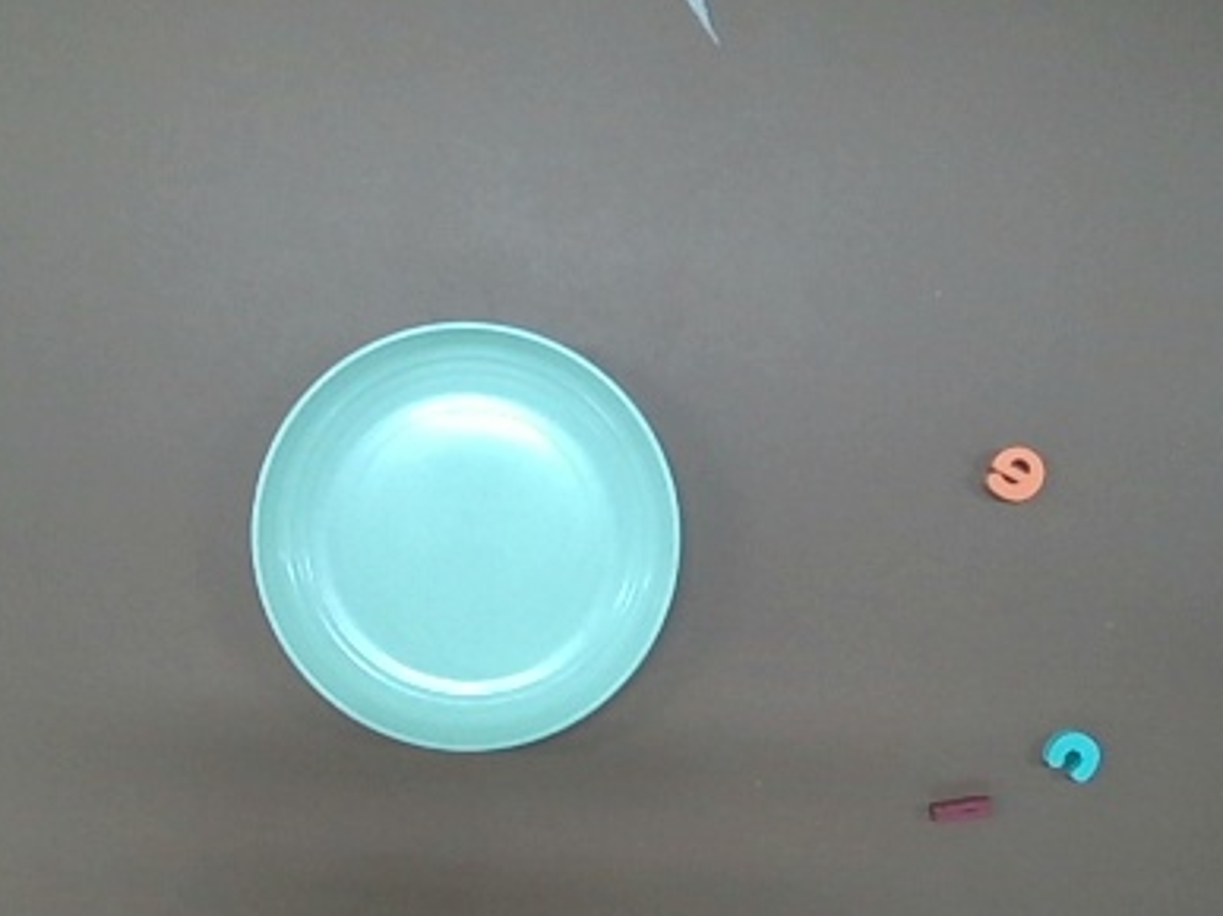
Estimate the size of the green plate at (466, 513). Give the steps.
Actual size ≈ 19.8 cm
Edge pixels: (466, 323), (466, 750)
Size in the image = 750 − 323 = 427 px
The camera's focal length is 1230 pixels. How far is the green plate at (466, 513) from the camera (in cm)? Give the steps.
Distance = focal length × actual size / size in the image = 1230 × 19.8 / 427 = 57.0 cm
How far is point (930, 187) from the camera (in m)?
0.569
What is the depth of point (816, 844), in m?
0.601
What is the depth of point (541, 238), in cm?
57.4
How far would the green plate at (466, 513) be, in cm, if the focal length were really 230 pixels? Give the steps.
Distance = focal length × actual size / size in the image = 230 × 19.8 / 427 = 10.7 cm
